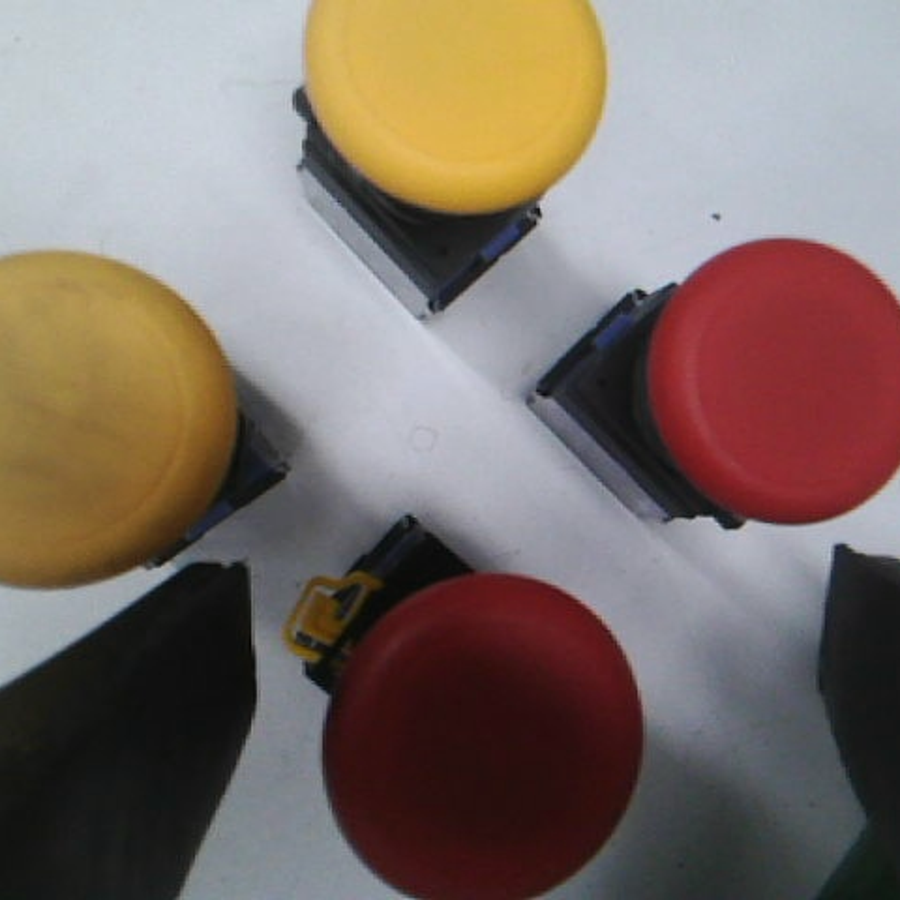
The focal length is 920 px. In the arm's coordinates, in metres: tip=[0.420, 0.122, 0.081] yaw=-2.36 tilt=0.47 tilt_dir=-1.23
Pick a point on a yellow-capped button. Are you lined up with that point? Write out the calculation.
Yellow-capped button: at (89, 392)
Going straight down, the gripper lands at: (534, 674)
Gap right in the image ~ -0.052 m
Gap up in the image ~ 0.032 m
Image right, in the arm's axes = (cos(yaw), sin(yaw)) = (cos(-2.36), sin(-2.36)) = (-0.710, -0.704)
Image up, in the arm's axes = (-sin(yaw), cos(yaw)) = (0.704, -0.710)
Move = gap right * image right + gap up * image up = -0.052 * (-0.710, -0.704) + 0.032 * (0.704, -0.710) = (0.059, 0.014) m
New position = tip + move = (0.420, 0.122) + (0.059, 0.014) = (0.479, 0.136) m
Length of the move = sqrt(0.059**2 + 0.014**2) = 0.061 m
Lined up (within 0.02 m)? 0.061 >= 0.02, so no
